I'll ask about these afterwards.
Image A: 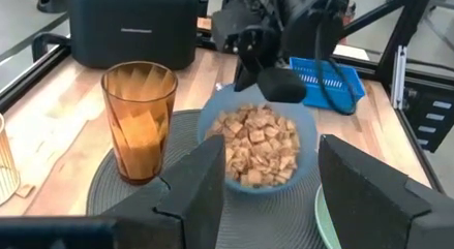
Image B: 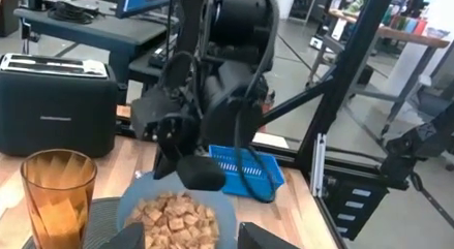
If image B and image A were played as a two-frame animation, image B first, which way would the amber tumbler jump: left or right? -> Right
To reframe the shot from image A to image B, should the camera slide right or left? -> Right
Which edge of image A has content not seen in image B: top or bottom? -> Bottom
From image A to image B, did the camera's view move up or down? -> Up
